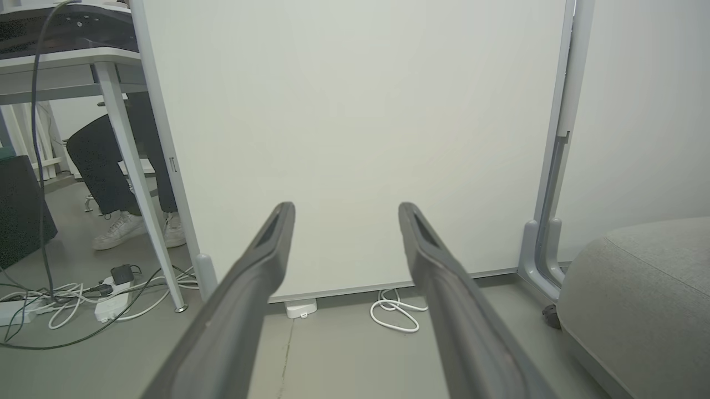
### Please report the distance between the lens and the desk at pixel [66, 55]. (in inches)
23.8

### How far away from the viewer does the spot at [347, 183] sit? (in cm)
71.2

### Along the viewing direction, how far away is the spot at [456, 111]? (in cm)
68.3

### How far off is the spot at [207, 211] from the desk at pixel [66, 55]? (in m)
0.502

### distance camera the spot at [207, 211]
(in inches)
27.4

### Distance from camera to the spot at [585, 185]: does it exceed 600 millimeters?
Yes.

